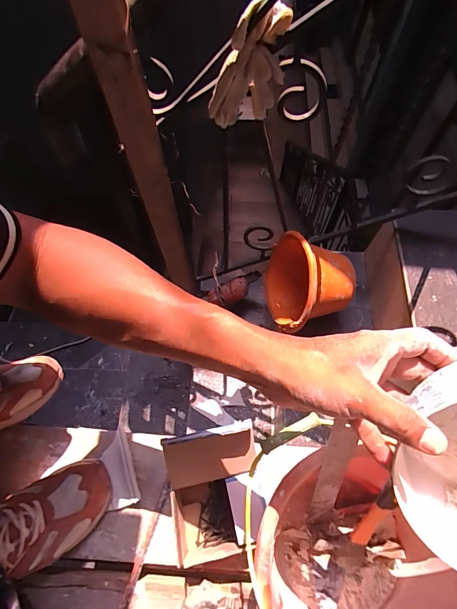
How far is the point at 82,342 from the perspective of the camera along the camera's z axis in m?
1.811

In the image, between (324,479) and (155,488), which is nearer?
(324,479)

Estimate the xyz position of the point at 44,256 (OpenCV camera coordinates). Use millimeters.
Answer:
(-157, -41, 293)

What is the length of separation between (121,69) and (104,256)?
377mm

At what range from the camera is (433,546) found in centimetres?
26.9

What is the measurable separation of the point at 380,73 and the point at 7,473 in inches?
36.76

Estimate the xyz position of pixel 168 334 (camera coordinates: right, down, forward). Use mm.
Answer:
(-51, 26, 293)

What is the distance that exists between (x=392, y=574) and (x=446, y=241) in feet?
2.423

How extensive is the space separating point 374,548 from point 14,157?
40.18 inches

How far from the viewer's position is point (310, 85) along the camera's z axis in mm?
574

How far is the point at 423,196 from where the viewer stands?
77.0cm

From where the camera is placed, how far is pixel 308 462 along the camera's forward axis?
39.4 cm

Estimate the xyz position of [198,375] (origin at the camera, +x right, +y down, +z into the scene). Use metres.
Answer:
(-0.097, 0.234, 1.126)

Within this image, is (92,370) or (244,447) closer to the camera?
(244,447)

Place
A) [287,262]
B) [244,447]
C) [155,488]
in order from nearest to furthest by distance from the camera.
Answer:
1. [244,447]
2. [155,488]
3. [287,262]

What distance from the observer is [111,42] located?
1.530 ft

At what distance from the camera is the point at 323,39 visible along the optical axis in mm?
552

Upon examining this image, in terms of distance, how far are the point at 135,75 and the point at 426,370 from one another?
560 mm

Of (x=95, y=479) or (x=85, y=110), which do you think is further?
(x=85, y=110)

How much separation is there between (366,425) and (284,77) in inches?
21.19

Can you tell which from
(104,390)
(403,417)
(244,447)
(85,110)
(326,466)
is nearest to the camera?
(403,417)

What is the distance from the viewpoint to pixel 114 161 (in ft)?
2.422

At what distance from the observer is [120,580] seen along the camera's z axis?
509 millimetres
